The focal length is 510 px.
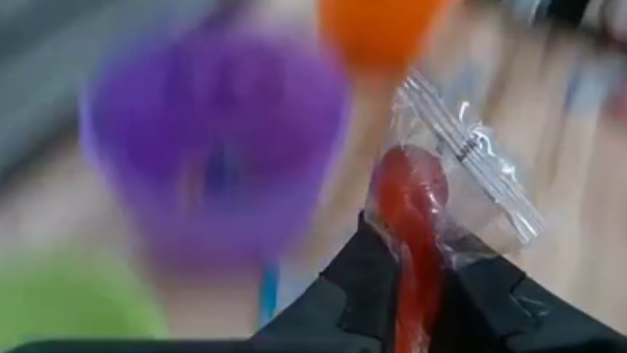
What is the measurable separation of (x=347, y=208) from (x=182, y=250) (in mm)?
161

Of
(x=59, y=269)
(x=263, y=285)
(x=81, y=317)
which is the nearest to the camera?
(x=59, y=269)

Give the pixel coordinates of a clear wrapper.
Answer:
[409, 189]

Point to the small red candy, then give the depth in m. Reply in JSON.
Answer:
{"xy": [407, 225], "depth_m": 0.094}

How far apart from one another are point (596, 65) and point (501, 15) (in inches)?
5.64

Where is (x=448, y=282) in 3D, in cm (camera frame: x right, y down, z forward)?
(2.0, 1.6, 7.7)

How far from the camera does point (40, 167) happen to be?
453mm

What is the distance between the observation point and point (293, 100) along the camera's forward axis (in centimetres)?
43.2

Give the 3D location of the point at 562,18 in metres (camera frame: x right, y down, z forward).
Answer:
(0.345, -0.219, 0.667)

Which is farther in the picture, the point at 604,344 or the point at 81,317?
the point at 81,317

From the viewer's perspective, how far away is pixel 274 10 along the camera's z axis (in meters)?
0.617

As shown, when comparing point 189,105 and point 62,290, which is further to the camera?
point 189,105

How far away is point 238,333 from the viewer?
0.389m

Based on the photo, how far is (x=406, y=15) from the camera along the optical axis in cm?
47.6

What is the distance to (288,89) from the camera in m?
0.429

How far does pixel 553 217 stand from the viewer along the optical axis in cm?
48.2

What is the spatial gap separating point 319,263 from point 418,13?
252mm

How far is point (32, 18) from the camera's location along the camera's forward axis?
1.789 meters

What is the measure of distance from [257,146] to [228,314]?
0.492 ft
